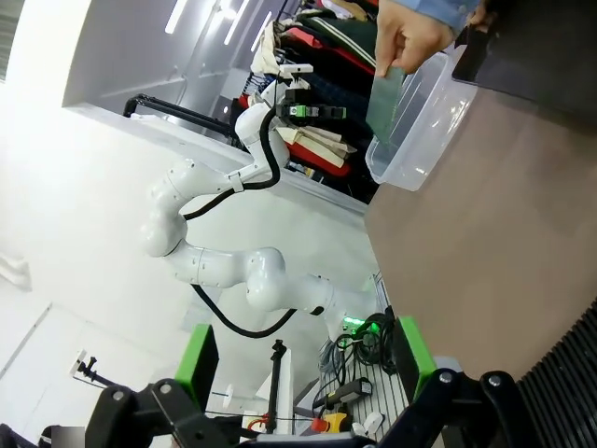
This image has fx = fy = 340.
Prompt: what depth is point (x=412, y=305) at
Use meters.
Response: 0.60 m

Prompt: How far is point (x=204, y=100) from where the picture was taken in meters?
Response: 5.20 m

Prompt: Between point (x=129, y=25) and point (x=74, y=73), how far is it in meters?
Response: 0.65 m

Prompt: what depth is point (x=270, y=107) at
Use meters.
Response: 0.78 m

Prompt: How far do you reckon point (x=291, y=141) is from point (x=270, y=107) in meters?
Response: 1.15 m

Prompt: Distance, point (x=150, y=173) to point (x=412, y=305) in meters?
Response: 1.79 m

